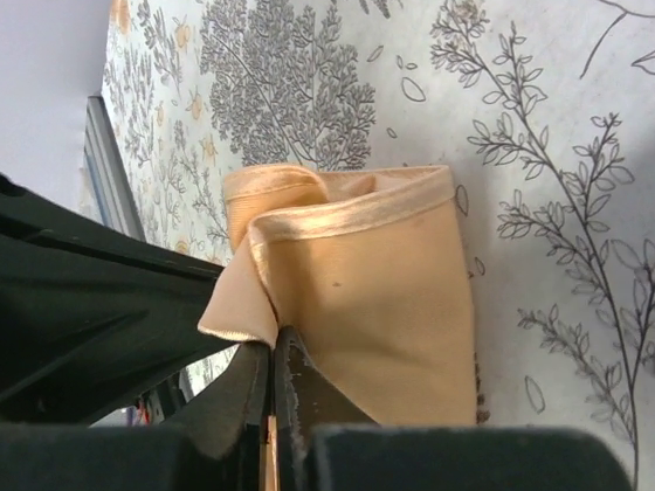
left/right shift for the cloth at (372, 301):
2.5 cm to the right.
